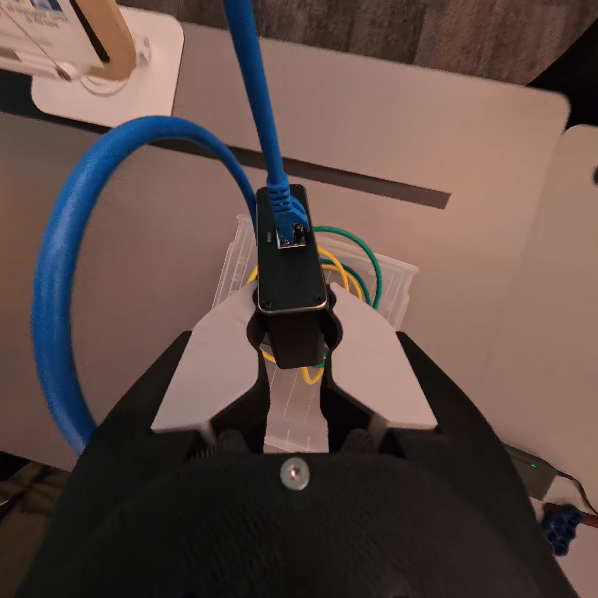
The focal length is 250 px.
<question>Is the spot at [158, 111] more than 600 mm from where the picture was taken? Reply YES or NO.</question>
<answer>NO.</answer>
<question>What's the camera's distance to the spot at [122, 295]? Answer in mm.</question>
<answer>About 412 mm.</answer>
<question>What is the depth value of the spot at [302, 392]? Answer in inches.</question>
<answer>Close to 16 in.</answer>
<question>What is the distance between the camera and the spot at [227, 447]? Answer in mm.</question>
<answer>Roughly 58 mm.</answer>
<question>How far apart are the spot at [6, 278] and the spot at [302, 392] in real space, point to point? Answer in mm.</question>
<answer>About 535 mm, straight-line.</answer>
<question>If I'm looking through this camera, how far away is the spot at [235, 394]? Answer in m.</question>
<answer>Close to 0.07 m.</answer>
